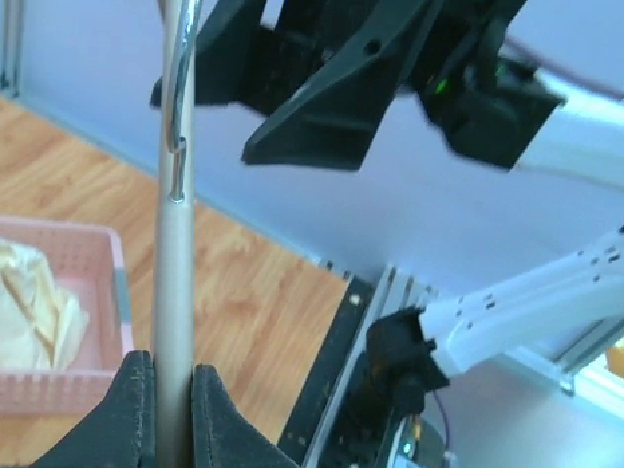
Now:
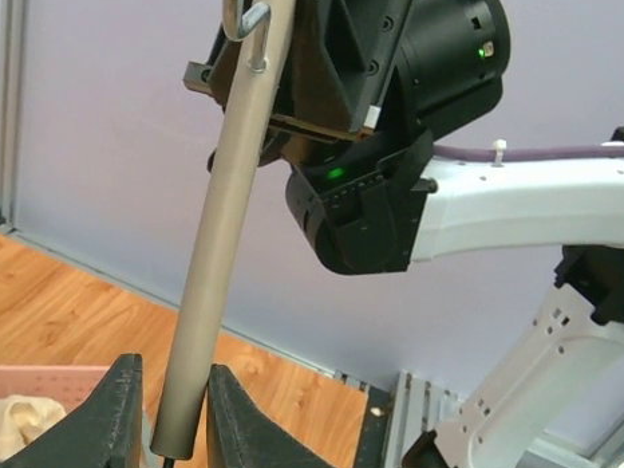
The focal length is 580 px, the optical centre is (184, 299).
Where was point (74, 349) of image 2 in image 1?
[66, 212]
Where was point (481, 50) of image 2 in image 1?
moved
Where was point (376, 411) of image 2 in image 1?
[355, 298]
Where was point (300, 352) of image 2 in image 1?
[291, 239]
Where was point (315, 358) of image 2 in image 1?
[303, 244]
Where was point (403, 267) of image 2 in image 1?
moved
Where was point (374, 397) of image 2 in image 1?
[355, 286]
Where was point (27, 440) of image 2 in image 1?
[7, 281]
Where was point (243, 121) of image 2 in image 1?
moved
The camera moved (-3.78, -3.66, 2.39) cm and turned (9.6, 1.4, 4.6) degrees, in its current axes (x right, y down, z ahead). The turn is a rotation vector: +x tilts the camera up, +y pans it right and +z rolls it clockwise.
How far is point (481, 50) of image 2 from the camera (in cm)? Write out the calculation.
Same point in image 1: it moved, so can't triangulate
Depth by eye ≈ 28.9 cm
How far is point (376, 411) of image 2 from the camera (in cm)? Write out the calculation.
Same point in image 1: (355, 298)
Lens distortion: small
Corrected for the turn = (355, 298) rotated by (-9.6, -1.4, -4.6) degrees = (345, 382)
Disparity in x = 345 - 376 = -31 px
Pixels from centre = 345 - 184 = 161 px
Depth = (focal length × move right - pixels from centre × move ahead) / disparity = (580 × (-3.78) - 161 × 2.39) / (-31) = (-2192.4 - 384.79) / (-31) = -2577.19 / (-31) = 83.1 cm
